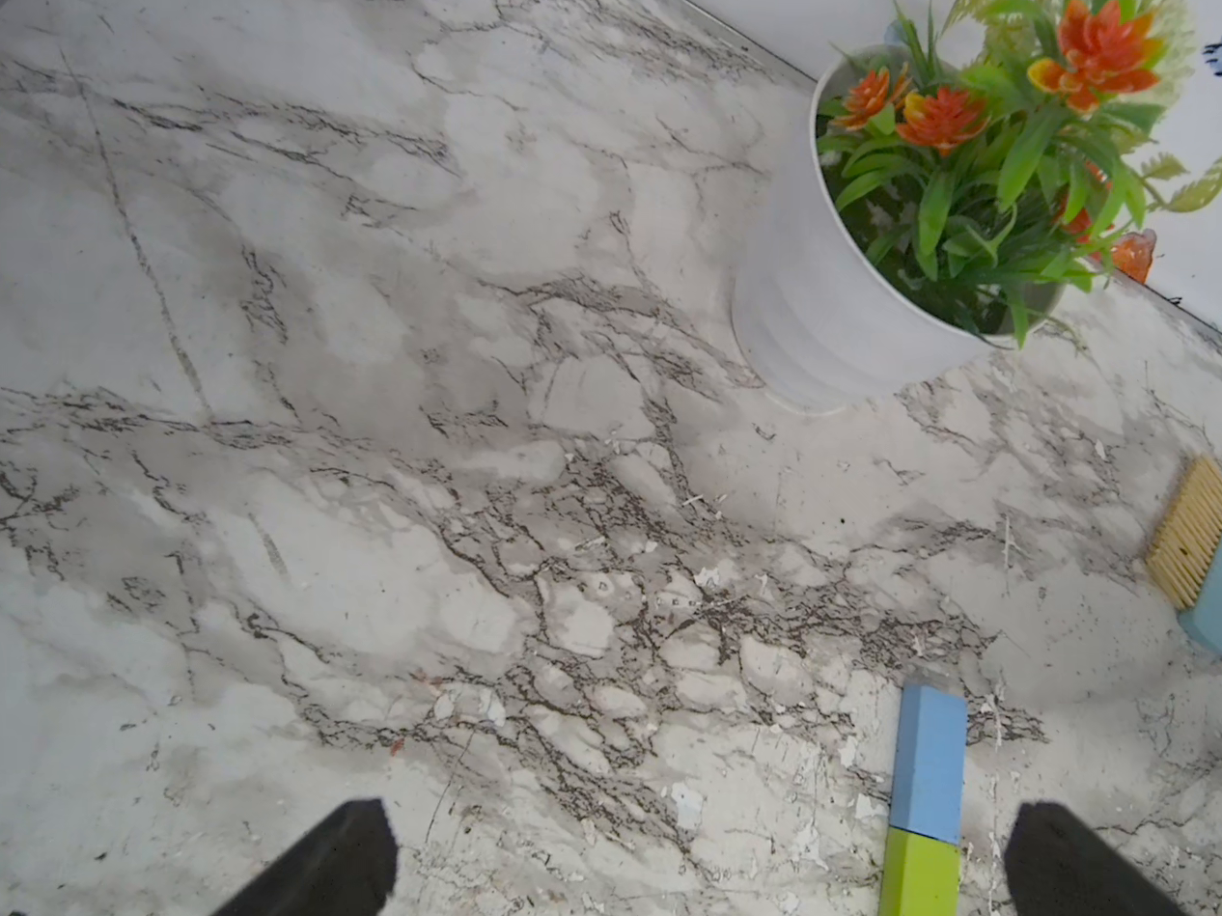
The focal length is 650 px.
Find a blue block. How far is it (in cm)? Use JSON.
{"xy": [933, 716], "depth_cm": 30.6}
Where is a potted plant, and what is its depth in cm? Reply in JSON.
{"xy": [959, 189], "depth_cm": 21.7}
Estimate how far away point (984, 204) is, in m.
0.220
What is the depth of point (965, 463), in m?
0.377
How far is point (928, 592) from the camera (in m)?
0.343
